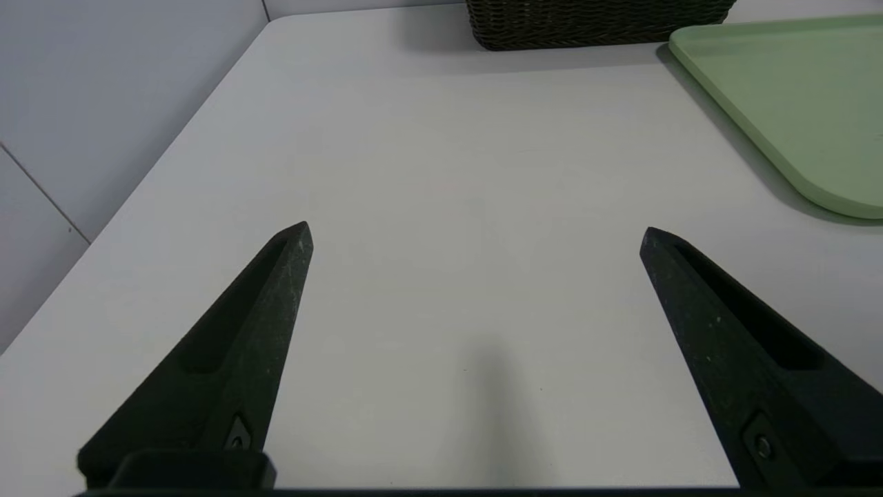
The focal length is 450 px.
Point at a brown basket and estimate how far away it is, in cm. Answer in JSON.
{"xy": [593, 21], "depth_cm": 41.0}
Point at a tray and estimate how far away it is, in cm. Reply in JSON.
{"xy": [793, 96], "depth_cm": 33.4}
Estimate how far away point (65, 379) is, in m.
0.205
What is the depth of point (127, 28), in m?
0.327
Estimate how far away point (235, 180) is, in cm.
31.1
